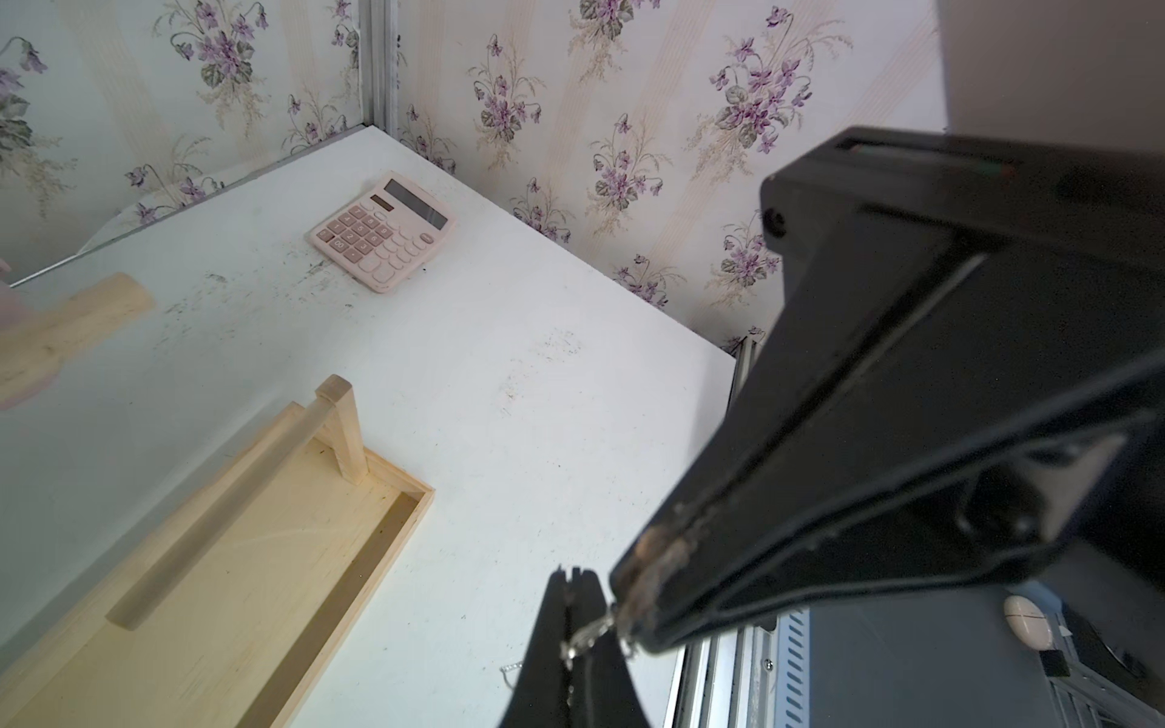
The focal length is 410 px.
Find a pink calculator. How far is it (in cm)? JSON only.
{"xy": [390, 229], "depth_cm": 53.5}
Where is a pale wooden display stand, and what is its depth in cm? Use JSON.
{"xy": [204, 638], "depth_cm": 29.5}
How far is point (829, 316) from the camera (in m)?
0.070
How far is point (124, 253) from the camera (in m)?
0.423
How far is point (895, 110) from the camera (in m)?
0.463
